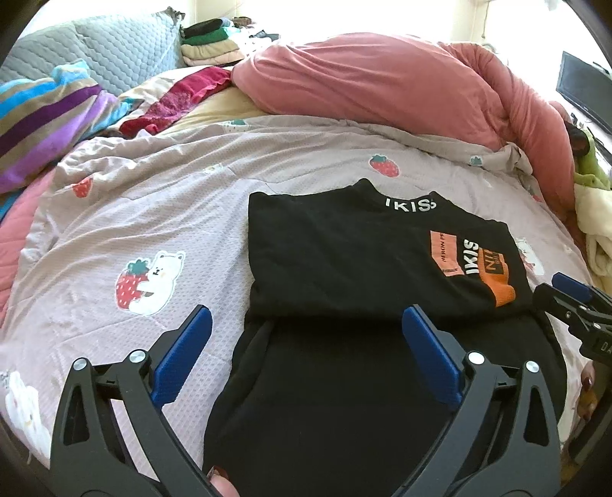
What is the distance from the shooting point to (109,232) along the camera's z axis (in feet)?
0.813

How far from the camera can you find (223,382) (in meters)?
0.157

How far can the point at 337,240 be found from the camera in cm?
24.7

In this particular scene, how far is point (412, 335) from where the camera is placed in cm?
9.8

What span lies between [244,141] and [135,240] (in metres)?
0.250

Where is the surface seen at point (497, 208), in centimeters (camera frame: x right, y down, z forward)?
(39.3, -7.3, 36.1)

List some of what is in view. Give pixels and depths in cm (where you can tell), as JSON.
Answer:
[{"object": "strawberry-and-bear quilt", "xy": [145, 229], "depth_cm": 27.0}, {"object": "striped blanket", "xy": [41, 118]}, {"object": "red garment", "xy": [179, 95], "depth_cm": 58.5}, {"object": "pink duvet", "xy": [382, 84], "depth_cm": 40.6}]

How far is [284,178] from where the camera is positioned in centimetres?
35.6

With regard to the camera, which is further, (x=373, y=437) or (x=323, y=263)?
(x=323, y=263)

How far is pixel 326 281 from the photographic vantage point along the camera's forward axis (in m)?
0.207

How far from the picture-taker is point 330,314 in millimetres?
188

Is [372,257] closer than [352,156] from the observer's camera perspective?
Yes

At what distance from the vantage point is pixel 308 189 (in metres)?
0.343

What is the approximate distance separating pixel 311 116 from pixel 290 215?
1.187 feet

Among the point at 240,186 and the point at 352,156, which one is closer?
the point at 240,186

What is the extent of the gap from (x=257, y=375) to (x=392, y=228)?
0.763 ft

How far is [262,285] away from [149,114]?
26.40 inches

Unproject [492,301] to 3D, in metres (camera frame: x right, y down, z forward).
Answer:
(0.217, 0.066, 0.203)
